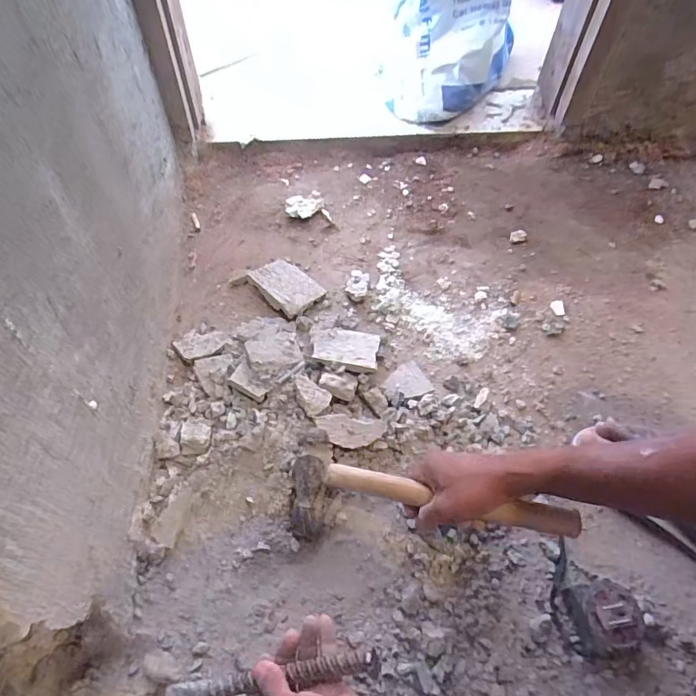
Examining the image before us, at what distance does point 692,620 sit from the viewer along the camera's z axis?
20.38 inches

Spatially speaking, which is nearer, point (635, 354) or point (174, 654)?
point (174, 654)

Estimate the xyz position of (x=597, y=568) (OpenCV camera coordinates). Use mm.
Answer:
(285, 251, 547)

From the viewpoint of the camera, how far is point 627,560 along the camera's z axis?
0.552 meters

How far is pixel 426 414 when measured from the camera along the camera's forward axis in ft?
2.014

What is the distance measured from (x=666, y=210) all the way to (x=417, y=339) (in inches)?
22.36

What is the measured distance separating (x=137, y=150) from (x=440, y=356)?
0.515 m

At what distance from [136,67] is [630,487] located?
79.5cm

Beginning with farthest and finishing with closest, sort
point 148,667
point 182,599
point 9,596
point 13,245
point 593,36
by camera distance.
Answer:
point 593,36 > point 182,599 > point 148,667 > point 13,245 > point 9,596

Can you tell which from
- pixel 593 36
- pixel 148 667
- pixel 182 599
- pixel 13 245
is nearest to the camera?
pixel 13 245

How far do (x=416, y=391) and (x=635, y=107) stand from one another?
752 mm

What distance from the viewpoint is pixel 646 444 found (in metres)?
0.421

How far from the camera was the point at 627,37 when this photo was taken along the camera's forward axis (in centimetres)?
81.2

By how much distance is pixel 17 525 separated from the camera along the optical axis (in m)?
0.327

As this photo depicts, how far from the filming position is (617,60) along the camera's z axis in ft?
2.762

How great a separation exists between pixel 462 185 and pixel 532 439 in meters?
0.527

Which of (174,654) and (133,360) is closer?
(174,654)

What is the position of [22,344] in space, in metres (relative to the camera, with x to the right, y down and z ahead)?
(-0.239, -0.003, 0.352)

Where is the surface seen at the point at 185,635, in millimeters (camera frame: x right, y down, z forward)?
(-172, 305, 508)

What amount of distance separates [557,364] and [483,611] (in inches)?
14.01

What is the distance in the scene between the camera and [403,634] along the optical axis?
50.7 centimetres

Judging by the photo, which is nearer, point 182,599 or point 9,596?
point 9,596

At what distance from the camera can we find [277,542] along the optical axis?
549mm
